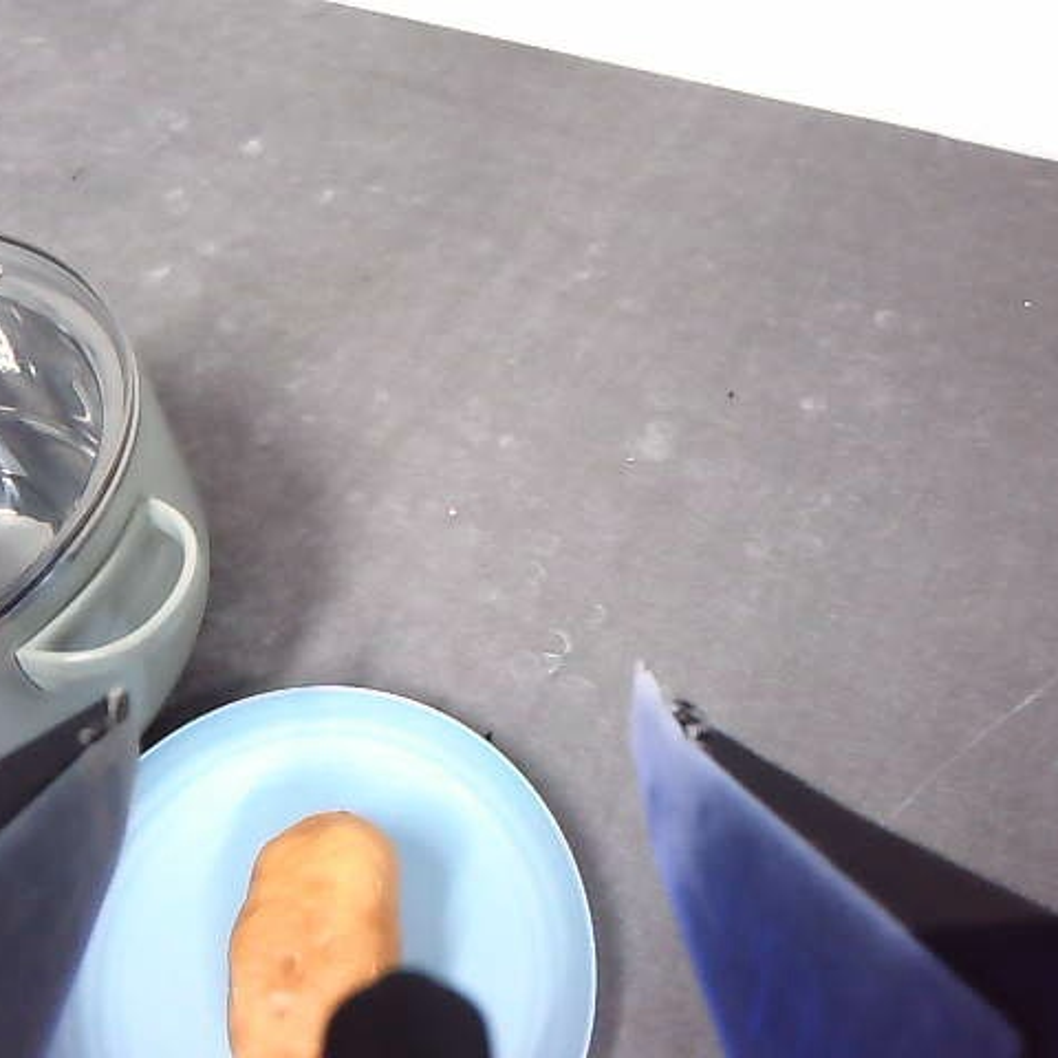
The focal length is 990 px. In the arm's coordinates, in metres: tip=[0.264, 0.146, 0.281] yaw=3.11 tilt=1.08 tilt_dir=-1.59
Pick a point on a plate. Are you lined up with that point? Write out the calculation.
Plate: pixel (516, 849)
Spot straight below the gripper: below the image
Gap right in the image ≈ 0.046 m
Gap up in the image ≈ 0.088 m
Image right, in the arm's axes = (cos(yaw), sin(yaw)) = (cos(3.11), sin(3.11)) = (-1.000, 0.032)
Image up, in the arm's axes = (-sin(yaw), cos(yaw)) = (-0.032, -1.000)
Move = gap right * image right + gap up * image up = 0.046 * (-1.000, 0.032) + 0.088 * (-0.032, -1.000) = (-0.049, -0.087) m
New position = tip + move = (0.264, 0.146) + (-0.049, -0.087) = (0.215, 0.059) m
Length of the move = sqrt((-0.049)^2 + (-0.087)^2) = 0.100 m
Lined up (within 0.02 m)? 0.100 >= 0.02, so no
